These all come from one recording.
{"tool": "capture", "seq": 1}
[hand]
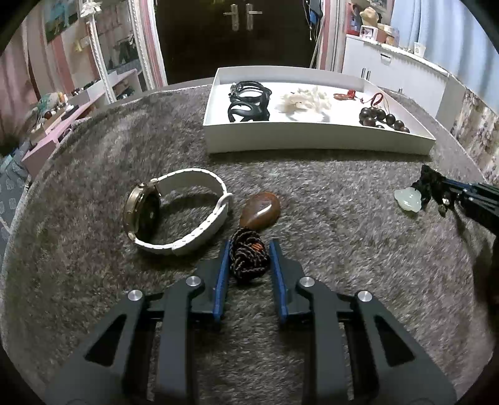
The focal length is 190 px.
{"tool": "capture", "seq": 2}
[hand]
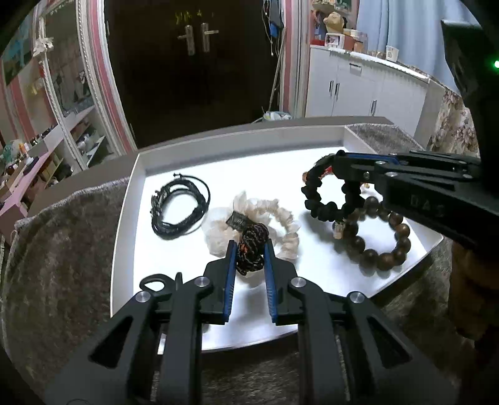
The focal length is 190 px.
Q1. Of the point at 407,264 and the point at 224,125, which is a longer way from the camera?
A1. the point at 224,125

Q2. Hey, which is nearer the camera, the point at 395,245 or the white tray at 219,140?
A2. the point at 395,245

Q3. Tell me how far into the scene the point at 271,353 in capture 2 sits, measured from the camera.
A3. about 0.113m

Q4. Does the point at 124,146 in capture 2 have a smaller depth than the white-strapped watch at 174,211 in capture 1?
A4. no

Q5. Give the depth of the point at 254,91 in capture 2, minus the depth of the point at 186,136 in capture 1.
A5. 1.370m

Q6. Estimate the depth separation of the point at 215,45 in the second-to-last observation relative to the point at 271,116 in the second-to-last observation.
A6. about 1.024m

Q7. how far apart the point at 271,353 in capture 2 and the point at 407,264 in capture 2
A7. about 0.168m

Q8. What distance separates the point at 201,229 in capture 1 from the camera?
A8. about 0.117m

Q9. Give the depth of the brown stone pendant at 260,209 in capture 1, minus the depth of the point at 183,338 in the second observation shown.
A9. 0.091m

